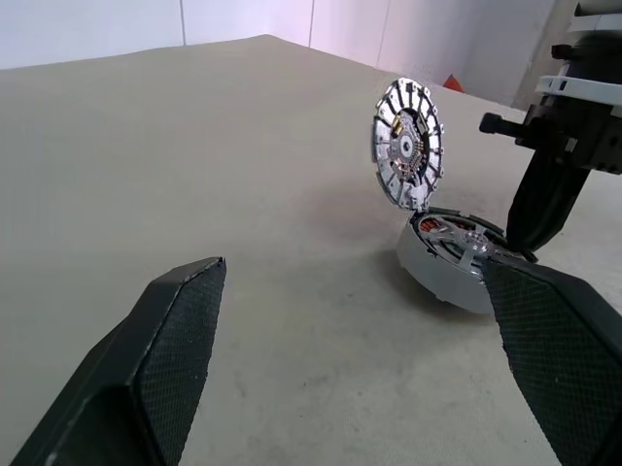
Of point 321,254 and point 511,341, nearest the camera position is point 511,341.
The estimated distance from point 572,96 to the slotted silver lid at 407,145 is 93 mm.
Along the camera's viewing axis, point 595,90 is 201 mm out.
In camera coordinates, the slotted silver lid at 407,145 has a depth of 250 mm.
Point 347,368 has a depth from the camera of 209 mm.
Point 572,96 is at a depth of 210 mm.
